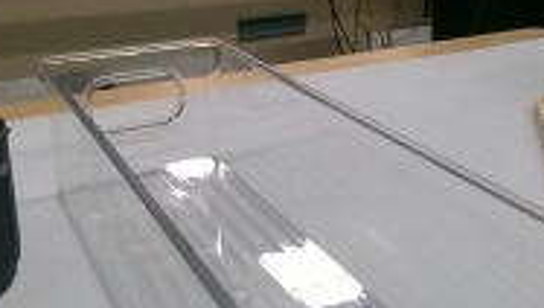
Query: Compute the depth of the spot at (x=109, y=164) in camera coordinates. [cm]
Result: 20.8 centimeters from the camera.
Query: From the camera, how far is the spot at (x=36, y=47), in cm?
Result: It's about 143.2 centimeters away.
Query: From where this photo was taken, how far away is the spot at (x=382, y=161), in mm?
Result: 237 millimeters from the camera.
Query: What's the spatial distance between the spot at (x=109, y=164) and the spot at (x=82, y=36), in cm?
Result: Best guess: 135.7 centimeters.
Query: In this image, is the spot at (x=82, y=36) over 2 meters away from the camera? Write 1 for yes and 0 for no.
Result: 0
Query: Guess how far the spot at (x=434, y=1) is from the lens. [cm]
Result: It's 159.3 centimeters away.
